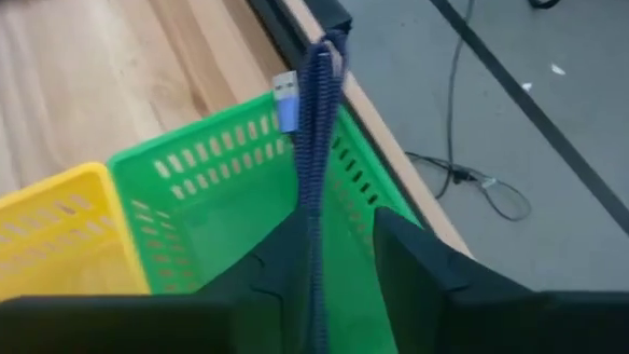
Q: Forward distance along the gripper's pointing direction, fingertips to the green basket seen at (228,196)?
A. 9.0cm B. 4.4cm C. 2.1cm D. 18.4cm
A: A. 9.0cm
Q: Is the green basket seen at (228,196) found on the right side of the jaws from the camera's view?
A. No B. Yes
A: A. No
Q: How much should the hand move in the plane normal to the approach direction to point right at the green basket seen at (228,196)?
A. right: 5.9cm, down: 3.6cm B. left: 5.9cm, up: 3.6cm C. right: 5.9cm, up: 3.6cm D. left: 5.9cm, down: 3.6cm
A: D. left: 5.9cm, down: 3.6cm
